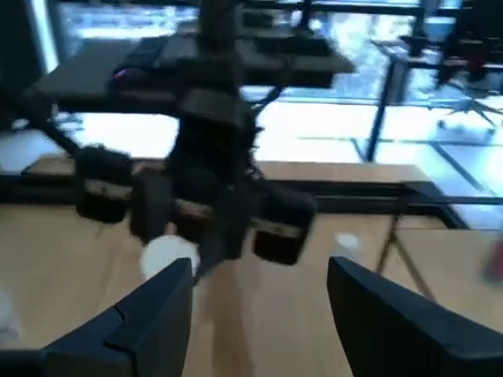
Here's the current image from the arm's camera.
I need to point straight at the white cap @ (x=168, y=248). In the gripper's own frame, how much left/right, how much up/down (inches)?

left: 2 inches, down: 1 inch

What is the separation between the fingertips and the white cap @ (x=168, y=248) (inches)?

3 inches

